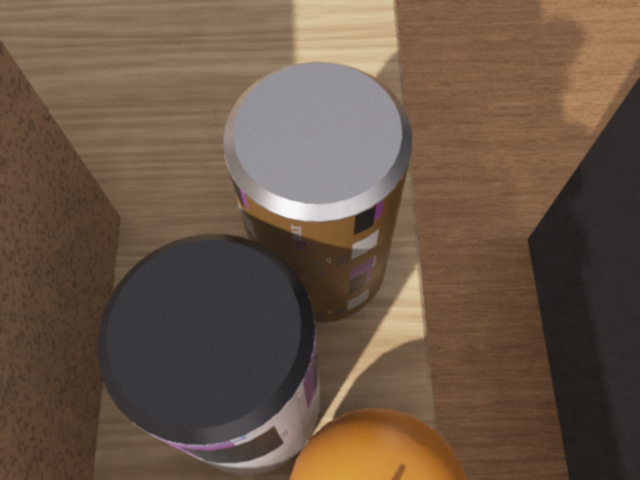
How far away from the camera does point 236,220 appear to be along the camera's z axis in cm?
33.9

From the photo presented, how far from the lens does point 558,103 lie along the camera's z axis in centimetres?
126.3

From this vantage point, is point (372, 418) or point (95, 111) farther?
point (95, 111)

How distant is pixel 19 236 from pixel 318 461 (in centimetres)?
13.6

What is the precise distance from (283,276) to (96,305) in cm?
14.2

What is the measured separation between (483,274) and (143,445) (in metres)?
0.903

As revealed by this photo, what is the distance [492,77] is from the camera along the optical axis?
4.239 ft

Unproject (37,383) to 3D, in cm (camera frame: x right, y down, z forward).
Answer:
(-10.5, 5.3, 23.4)

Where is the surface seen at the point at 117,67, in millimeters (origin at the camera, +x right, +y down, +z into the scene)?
(-123, -105, 383)

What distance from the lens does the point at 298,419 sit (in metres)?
0.221

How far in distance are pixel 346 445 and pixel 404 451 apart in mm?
21

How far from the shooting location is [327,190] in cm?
20.7

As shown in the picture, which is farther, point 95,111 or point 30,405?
point 95,111

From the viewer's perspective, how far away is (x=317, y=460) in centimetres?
23.5

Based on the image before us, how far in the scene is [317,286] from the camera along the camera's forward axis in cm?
26.3

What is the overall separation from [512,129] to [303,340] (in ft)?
3.762

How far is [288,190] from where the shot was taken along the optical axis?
0.207 metres

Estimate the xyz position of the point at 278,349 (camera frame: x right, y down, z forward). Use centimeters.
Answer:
(-1.2, 3.2, 18.5)

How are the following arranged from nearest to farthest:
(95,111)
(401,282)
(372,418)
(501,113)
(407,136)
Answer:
(407,136)
(372,418)
(401,282)
(95,111)
(501,113)

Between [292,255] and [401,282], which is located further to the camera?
[401,282]

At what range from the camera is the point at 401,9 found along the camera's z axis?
1.371m

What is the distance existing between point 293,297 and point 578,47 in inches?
52.17

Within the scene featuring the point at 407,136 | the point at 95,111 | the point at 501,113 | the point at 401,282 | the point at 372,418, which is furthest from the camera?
the point at 501,113
